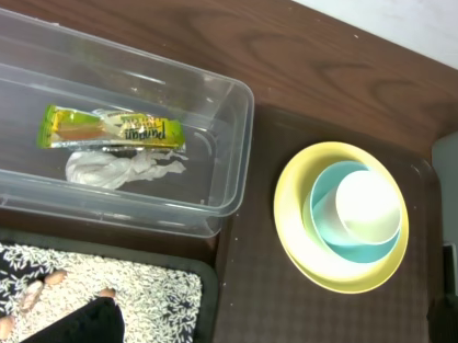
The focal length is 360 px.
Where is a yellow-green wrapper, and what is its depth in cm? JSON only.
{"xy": [112, 129], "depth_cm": 36.7}
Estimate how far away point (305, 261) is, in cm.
41.0
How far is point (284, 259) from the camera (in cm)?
40.9
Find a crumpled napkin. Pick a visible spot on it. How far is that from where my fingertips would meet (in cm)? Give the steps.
Where the fingertips would meet: pixel (269, 314), depth ≈ 9.5 cm
Crumpled napkin: pixel (122, 164), depth ≈ 35.2 cm
Forward = object depth - fingertip depth = 35.2 - 9.5 = 25.7 cm
Right of the fingertips ≈ -14.9 cm
Down from the fingertips ≈ -5.7 cm
Total distance = √(forward² + right² + down²) = √(25.7² + (-14.9)² + (-5.7)²) = 30.2 cm
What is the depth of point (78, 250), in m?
0.34
